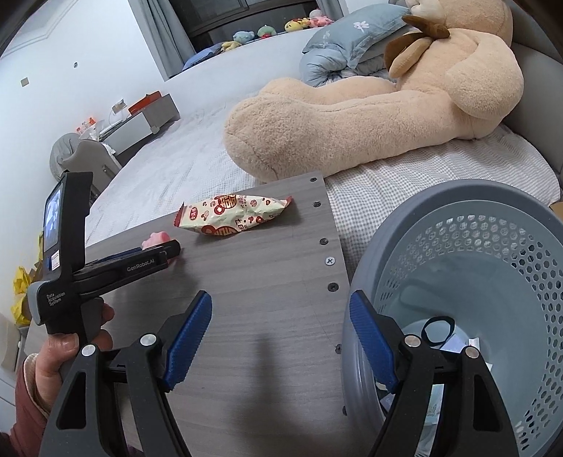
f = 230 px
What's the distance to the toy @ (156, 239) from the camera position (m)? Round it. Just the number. 0.22
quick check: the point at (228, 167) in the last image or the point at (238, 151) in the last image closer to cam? point at (238, 151) in the last image
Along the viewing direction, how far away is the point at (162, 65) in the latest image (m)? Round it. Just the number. 1.26
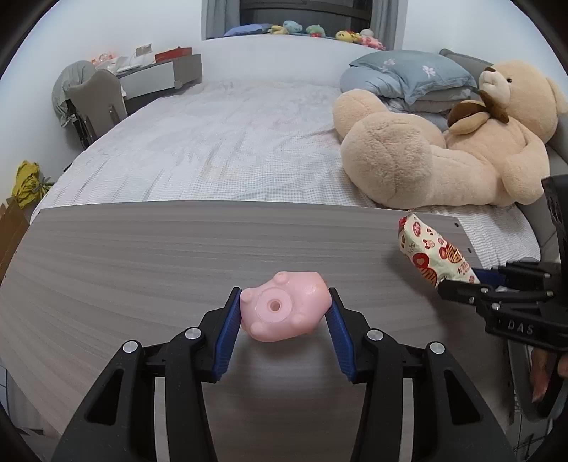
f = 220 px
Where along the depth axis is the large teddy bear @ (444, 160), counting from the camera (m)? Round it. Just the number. 0.36
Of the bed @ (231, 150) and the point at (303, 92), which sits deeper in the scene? point at (303, 92)
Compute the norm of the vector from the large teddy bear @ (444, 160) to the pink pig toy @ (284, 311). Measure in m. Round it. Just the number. 0.48
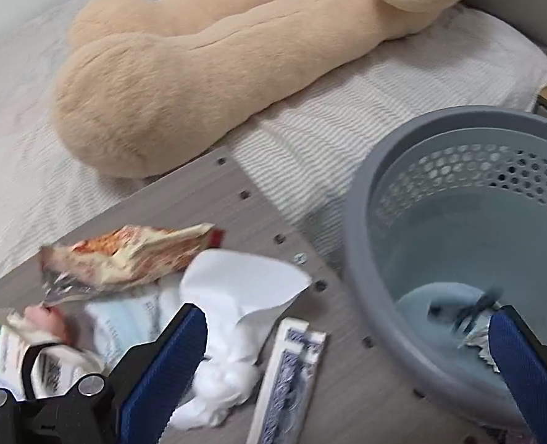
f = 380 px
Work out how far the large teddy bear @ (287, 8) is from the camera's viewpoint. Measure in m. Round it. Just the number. 0.49
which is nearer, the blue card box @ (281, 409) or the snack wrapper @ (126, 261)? blue card box
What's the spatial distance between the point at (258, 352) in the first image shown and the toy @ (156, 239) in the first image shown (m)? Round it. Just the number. 0.17
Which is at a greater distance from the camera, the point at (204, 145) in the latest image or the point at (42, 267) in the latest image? point at (204, 145) in the latest image
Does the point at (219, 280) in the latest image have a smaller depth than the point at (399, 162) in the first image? yes
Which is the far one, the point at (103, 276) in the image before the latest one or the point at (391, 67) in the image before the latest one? point at (391, 67) in the image before the latest one
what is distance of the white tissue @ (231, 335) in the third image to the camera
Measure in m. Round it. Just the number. 0.20
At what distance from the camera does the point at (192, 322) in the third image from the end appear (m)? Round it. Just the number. 0.09
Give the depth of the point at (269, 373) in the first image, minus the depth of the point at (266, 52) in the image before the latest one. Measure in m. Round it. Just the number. -0.99
